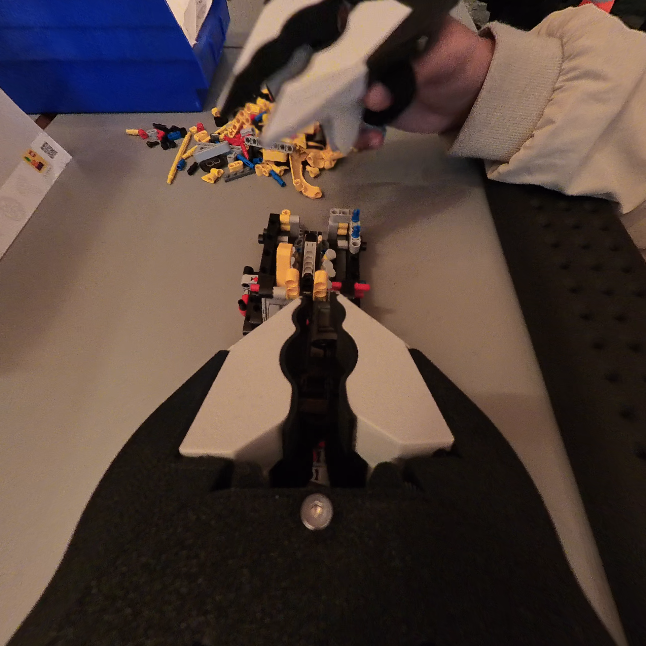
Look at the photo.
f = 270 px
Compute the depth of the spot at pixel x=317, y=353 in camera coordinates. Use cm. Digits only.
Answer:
15.8
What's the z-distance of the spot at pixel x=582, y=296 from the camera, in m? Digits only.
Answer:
0.195
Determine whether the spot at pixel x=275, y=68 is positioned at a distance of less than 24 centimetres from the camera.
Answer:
Yes
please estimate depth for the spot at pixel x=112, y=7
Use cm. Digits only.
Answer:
25.1
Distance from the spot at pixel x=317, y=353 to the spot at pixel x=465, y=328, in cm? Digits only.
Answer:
12.2
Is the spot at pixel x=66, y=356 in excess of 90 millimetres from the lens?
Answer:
Yes
